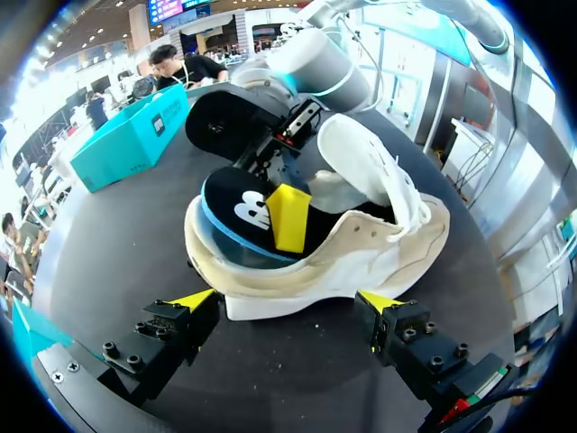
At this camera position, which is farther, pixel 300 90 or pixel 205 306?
pixel 300 90

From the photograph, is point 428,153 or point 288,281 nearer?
point 288,281

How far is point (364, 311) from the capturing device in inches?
3.42

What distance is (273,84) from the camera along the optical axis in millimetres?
199

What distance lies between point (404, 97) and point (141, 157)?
3.313 meters

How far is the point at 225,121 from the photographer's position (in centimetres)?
14.7

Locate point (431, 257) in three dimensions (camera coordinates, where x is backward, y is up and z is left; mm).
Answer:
(-155, -38, -151)

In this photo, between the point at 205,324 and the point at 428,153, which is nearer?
the point at 205,324

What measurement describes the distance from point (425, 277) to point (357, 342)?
0.120 metres

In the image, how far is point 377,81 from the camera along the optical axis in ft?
3.549

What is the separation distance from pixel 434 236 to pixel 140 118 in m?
0.550

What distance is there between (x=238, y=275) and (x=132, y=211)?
0.312m

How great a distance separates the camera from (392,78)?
2.026 metres

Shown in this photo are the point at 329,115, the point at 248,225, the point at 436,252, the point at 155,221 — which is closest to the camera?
the point at 248,225

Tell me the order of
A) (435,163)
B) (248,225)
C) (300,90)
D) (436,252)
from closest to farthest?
(248,225) → (436,252) → (300,90) → (435,163)

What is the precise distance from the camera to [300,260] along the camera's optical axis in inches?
4.75

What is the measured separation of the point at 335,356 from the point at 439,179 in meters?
0.375

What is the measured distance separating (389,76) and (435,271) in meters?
3.382

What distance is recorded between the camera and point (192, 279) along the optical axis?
0.203 m

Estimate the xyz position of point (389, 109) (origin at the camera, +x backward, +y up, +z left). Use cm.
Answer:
(-231.4, 175.7, -162.4)

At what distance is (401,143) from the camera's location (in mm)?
368

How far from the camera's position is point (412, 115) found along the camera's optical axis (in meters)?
1.830

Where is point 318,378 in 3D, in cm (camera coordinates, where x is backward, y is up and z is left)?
(-13.5, -15.0, -3.0)
